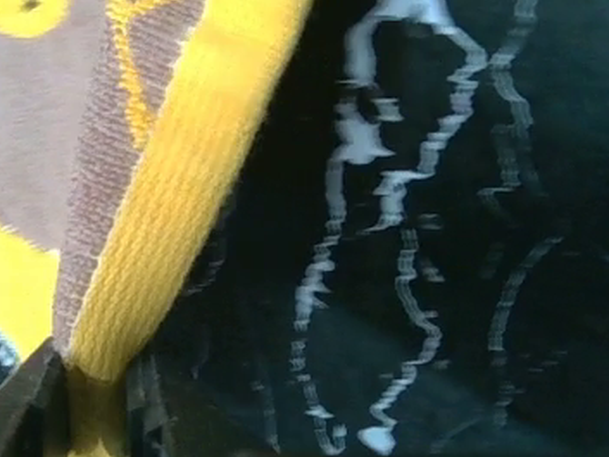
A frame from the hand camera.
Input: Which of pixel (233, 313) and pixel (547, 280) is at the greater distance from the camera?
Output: pixel (233, 313)
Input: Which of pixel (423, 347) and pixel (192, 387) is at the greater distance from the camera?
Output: pixel (423, 347)
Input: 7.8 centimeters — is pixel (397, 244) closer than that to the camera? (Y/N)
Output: N
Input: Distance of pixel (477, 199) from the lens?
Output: 14.4 centimeters
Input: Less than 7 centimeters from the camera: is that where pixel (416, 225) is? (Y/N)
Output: N
